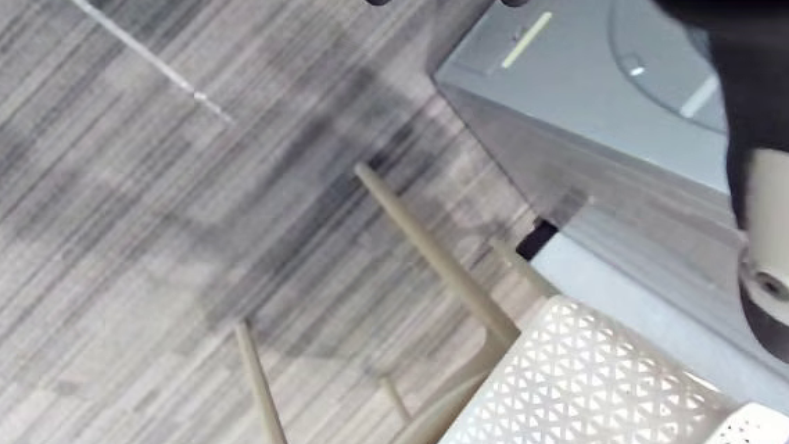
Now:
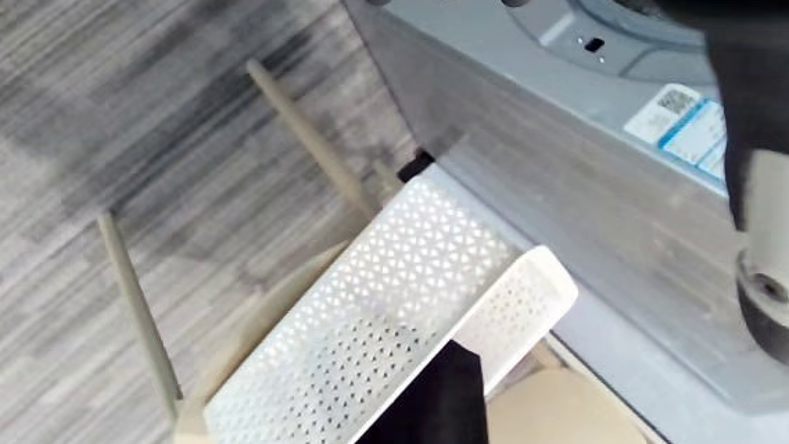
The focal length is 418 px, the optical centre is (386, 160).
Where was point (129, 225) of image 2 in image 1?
[262, 332]
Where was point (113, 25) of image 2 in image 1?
[238, 157]
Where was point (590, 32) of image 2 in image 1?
hidden
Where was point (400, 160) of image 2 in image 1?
[518, 232]
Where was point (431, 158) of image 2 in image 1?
[554, 228]
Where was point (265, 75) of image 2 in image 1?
[372, 175]
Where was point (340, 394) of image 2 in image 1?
out of view
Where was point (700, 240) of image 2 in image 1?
out of view
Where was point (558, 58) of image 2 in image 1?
[711, 142]
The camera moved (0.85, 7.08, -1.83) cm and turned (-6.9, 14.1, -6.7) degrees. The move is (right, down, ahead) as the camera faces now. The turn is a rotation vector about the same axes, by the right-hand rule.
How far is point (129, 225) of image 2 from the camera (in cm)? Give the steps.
Match in image 1: (262, 332)
Lens distortion: small
Corrected for the turn = (262, 332) rotated by (6.9, -14.1, 6.7) degrees = (128, 269)
Disparity in y = 269 - 225 = 44 px
Pixels from centre = 269 - 160 = 109 px
Depth = (focal length * move down - pixels from centre * move ahead) / disparity = (418 * 7.08 - 109 * (-1.83)) / 44 = (2959.44 - (-199.47)) / 44 = 3158.91 / 44 = 71.8 cm
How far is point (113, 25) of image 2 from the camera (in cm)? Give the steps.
Match in image 1: (238, 157)
Lens distortion: small
Corrected for the turn = (238, 157) rotated by (6.9, -14.1, 6.7) degrees = (111, 76)
Disparity in y = 76 - 25 = 51 px
Pixels from centre = 76 - 160 = -84 px
Depth = (focal length * move down - pixels from centre * move ahead) / disparity = (418 * 7.08 - (-84) * (-1.83)) / 51 = (2959.44 - 153.72) / 51 = 2805.72 / 51 = 55.0 cm
